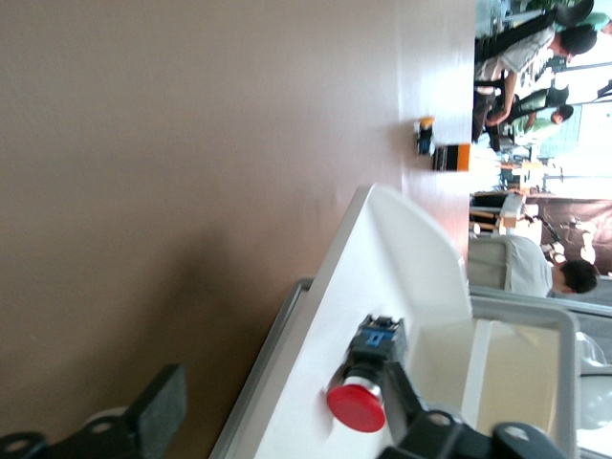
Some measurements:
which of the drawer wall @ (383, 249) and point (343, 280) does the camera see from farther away The farther one is the drawer wall @ (383, 249).
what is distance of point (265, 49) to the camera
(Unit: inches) About 14.9 in from the camera.
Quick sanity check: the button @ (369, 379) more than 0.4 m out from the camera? no
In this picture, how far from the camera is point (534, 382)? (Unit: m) Roughly 0.310 m.
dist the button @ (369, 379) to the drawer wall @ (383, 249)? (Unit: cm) Straight line: 10.5 cm.
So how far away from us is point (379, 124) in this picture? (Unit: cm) Estimated at 64.4 cm.
